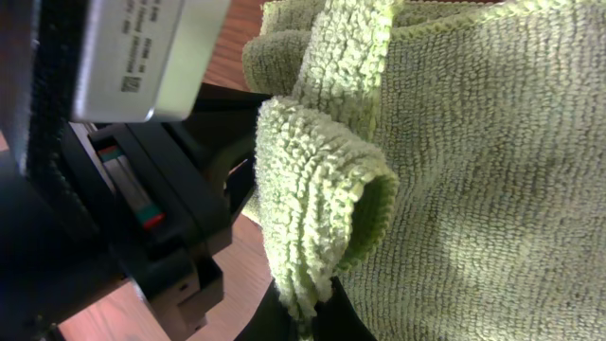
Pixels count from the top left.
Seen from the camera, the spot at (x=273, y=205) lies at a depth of 7.8 centimeters.
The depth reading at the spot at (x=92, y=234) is 7.9 centimeters.
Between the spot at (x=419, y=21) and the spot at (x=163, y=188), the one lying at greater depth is the spot at (x=419, y=21).
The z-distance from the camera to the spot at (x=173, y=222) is 7.7 centimeters.
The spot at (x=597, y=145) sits 9.9 centimeters from the camera.
